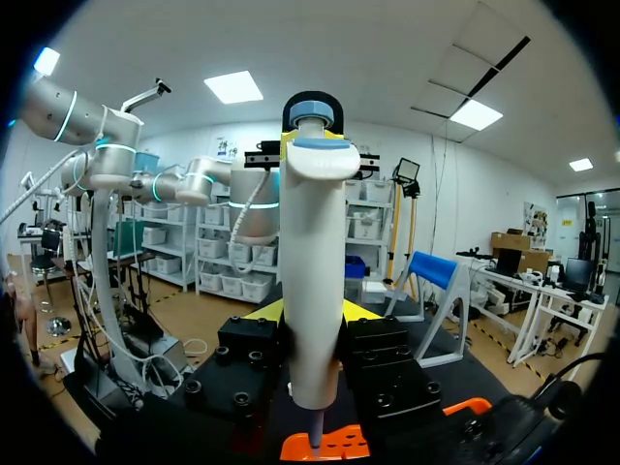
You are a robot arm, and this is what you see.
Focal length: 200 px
<question>From pixel (428, 79), how far is pixel (220, 311) in metres? Use a full sentence.</question>
<answer>The segment joining pixel (428, 79) and pixel (220, 311) has a length of 3.38 m.</answer>
<question>I need the actual distance from pixel (391, 136) to pixel (368, 277), not the on-screen one. (Unit: metres) Use a full sentence.</question>
<answer>distance from pixel (391, 136) to pixel (368, 277) is roughly 2.03 m</answer>
<question>What's the z-distance of pixel (428, 79) from the camera in metres? Use a full sentence.</question>
<answer>Pixel (428, 79) has a depth from the camera of 1.43 m.</answer>
<question>Could you estimate how far pixel (368, 277) is from the camera in metres? Use a full sentence.</question>
<answer>Pixel (368, 277) lies at roughly 2.22 m from the camera.</answer>
<question>I'd like to know the distance between pixel (434, 289) and pixel (394, 60). (Unit: metres) Use a full sentence.</question>
<answer>Between pixel (434, 289) and pixel (394, 60), the distance is 2.97 m.</answer>
<question>Compared with pixel (220, 311), is pixel (434, 289) closer to the camera?</question>
<answer>No</answer>
<question>Compute the depth of pixel (456, 184) in camera coordinates. (Unit: metres) Use a full sentence.</question>
<answer>In this image, the depth of pixel (456, 184) is roughly 2.58 m.</answer>
<question>What's the distance to pixel (391, 136) from the camera position in metres? Use a full sentence.</question>
<answer>The camera depth at pixel (391, 136) is 2.66 m.</answer>
